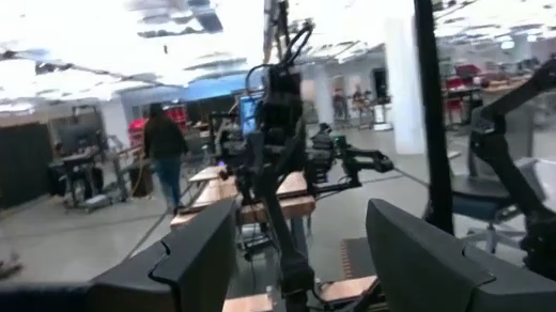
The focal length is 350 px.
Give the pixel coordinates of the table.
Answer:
[299, 217]

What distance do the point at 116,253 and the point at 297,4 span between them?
4224 millimetres

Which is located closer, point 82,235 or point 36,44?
point 82,235

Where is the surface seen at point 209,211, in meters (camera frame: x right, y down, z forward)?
(-0.019, 0.015, 0.095)

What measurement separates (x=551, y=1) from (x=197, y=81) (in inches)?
213.16

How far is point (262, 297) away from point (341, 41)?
523.5cm

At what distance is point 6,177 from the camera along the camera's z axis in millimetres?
5190

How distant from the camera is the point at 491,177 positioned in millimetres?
2684

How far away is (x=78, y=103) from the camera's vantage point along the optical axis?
5.887 metres

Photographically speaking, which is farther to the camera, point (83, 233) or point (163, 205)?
point (163, 205)

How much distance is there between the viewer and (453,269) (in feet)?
0.205

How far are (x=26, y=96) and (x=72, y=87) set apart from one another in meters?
0.690

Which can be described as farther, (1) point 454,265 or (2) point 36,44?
(2) point 36,44

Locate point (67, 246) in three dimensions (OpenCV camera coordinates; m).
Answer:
(-2.751, 1.184, 4.481)

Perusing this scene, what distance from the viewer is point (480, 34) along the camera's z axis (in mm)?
5129

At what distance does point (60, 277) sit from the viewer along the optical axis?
3582 millimetres

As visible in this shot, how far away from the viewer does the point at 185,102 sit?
5929 mm

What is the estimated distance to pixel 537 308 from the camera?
4.5cm
